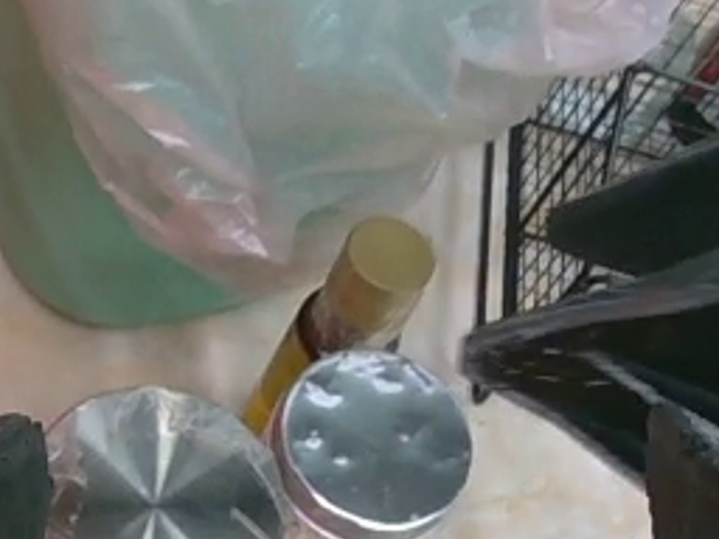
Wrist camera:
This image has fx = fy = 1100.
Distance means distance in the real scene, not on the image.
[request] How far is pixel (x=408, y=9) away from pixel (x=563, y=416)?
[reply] 10.9 cm
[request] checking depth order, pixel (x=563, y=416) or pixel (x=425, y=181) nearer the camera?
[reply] pixel (x=563, y=416)
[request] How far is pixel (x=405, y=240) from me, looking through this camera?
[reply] 34.8 cm
